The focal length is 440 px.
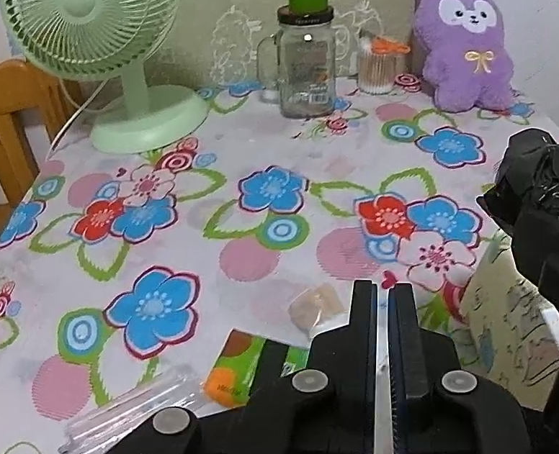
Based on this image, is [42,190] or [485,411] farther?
[42,190]

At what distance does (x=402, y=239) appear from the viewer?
386mm

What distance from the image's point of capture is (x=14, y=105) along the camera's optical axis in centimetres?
64.4

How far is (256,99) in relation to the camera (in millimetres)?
632

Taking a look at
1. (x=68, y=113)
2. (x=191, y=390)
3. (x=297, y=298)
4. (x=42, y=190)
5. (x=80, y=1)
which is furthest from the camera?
(x=68, y=113)

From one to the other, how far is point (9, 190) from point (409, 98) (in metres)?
0.756

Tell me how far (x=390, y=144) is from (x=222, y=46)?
31.9cm

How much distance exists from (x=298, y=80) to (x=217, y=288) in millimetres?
298

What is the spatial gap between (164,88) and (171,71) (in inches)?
1.81

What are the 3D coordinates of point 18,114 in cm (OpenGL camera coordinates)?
(-48.2, 18.0, -68.2)

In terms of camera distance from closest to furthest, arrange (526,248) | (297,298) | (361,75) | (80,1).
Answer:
(526,248) → (297,298) → (80,1) → (361,75)

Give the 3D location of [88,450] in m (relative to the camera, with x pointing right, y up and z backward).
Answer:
(-0.139, -0.154, -0.259)

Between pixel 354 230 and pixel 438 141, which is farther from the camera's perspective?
pixel 438 141

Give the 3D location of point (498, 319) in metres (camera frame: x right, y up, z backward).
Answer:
(0.125, -0.057, -0.234)

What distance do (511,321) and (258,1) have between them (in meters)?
0.571

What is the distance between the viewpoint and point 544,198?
0.355 feet

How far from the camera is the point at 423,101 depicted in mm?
588

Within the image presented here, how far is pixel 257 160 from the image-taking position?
1.654 ft

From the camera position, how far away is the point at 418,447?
68 millimetres

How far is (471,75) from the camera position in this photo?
0.527 m

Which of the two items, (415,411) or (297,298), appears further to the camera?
(297,298)

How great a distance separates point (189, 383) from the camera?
0.300 m

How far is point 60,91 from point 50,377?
492 millimetres
